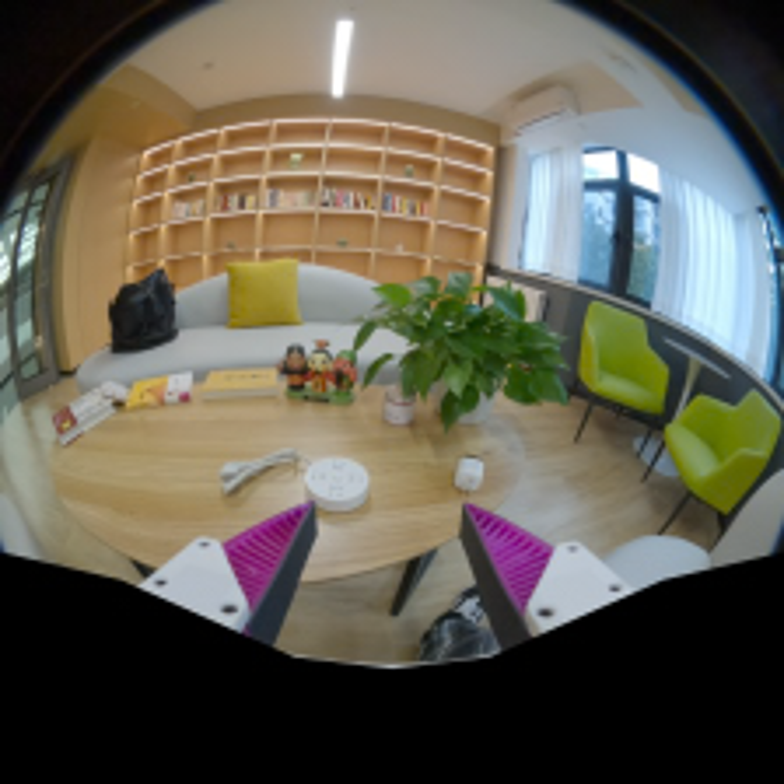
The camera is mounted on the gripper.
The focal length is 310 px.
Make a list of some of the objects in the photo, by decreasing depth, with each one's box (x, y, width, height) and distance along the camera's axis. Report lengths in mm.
wooden bookshelf: [126, 119, 368, 168]; 2551 mm
green chair: [574, 301, 94, 140]; 1596 mm
light gray sofa: [77, 266, 329, 126]; 1592 mm
yellow pillow: [228, 259, 73, 70]; 1413 mm
yellow book: [203, 368, 73, 31]; 742 mm
colorful figurine: [304, 340, 28, 56]; 714 mm
colorful figurine: [276, 343, 32, 49]; 709 mm
colorful figurine: [332, 350, 25, 46]; 705 mm
small white jar: [385, 385, 31, 39]; 652 mm
green potted plant: [354, 273, 213, 157]; 517 mm
white plug adapter: [455, 455, 28, 35]; 473 mm
round white power strip: [304, 458, 67, 53]; 439 mm

